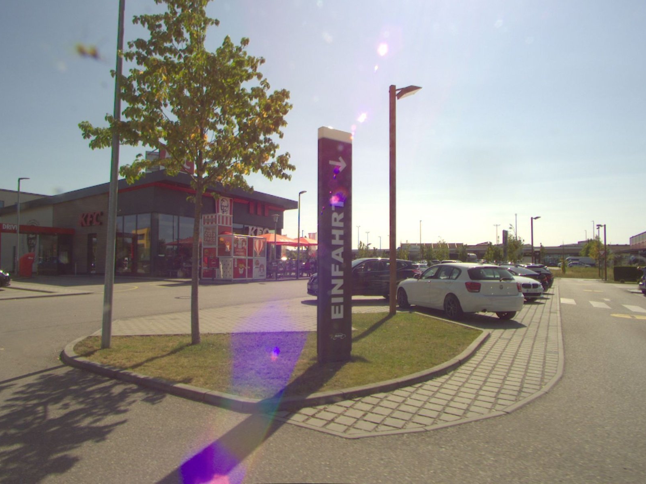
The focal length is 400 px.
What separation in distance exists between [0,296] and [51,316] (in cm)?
505

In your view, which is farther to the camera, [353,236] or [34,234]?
[34,234]

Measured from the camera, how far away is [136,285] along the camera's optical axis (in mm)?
19237

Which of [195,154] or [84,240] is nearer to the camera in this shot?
[195,154]

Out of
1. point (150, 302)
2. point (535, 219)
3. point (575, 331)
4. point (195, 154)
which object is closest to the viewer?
point (195, 154)

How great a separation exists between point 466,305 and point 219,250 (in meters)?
16.0

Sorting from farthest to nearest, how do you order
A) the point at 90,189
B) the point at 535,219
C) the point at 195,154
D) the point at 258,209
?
1. the point at 535,219
2. the point at 258,209
3. the point at 90,189
4. the point at 195,154

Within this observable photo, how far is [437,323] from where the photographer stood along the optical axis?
9.40 metres

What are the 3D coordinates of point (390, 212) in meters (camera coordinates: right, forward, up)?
(1.75, 10.52, 0.74)

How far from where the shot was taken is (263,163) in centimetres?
586

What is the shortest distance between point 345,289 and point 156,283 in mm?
17649

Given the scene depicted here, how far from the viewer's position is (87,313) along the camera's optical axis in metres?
9.85

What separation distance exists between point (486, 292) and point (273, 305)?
6.67 m

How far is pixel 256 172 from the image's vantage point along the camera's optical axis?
6.95 meters

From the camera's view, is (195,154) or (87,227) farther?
(87,227)

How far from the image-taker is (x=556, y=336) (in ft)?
28.0

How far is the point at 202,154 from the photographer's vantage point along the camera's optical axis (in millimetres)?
6267

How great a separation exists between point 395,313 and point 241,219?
23.8 meters

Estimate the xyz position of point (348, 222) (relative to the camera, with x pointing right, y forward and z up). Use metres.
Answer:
(0.34, 5.43, 0.25)

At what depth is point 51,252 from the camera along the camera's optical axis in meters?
29.3

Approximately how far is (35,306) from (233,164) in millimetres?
7834

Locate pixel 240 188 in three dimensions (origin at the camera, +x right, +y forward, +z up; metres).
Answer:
(-1.32, 6.31, 0.82)

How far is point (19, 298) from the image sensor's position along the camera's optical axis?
40.8ft
